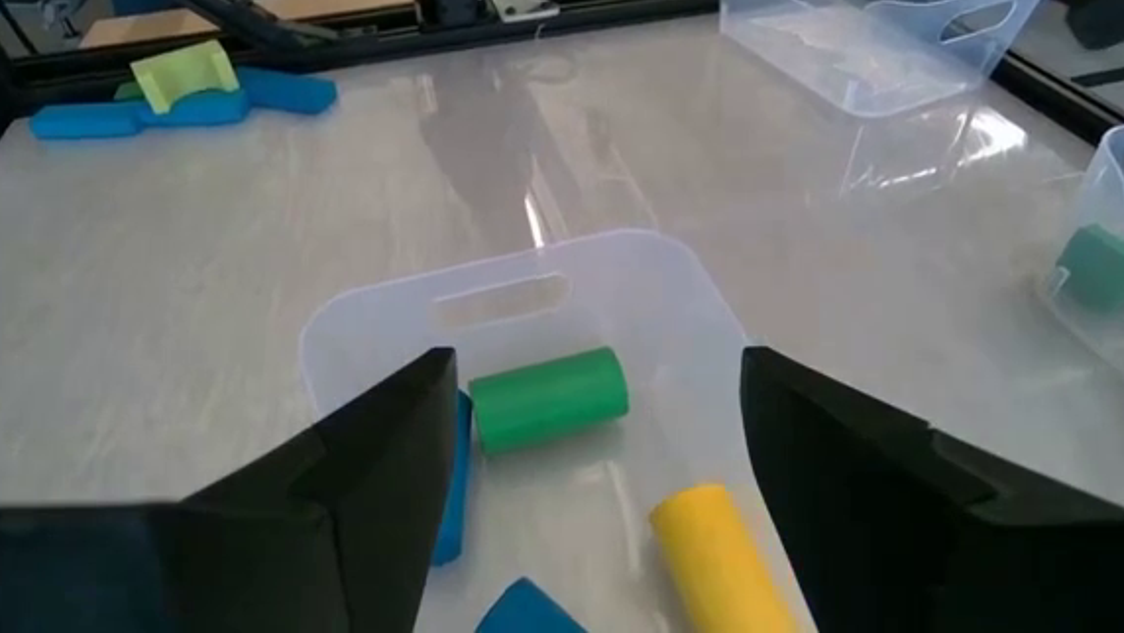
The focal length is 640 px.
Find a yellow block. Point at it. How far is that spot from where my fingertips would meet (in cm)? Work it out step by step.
Where the fingertips would meet: at (598, 386), depth: about 10.9 cm
Yellow block: at (718, 567), depth: about 20.0 cm
Ahead = object depth - fingertip depth = 20.0 - 10.9 = 9.1 cm
Right of the fingertips: about 4.7 cm
Down from the fingertips: about 7.3 cm
Total distance = sqrt(ahead^2 + right^2 + down^2) = sqrt(9.1^2 + 4.7^2 + 7.3^2) = 12.6 cm
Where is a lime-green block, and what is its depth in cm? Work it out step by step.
Location: (185, 71)
Edge pixels: (143, 90), (229, 62)
Size in pixels = sqrt((229 - 143)^2 + (90 - 62)^2) = 90 px
Physical size: about 6.1 cm
Depth = focal length * physical size / size in pixels = 640 * 6.1 / 90 = 43.4 cm
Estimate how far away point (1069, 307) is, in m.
0.297
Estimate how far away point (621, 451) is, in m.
0.263
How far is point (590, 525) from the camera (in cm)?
24.2
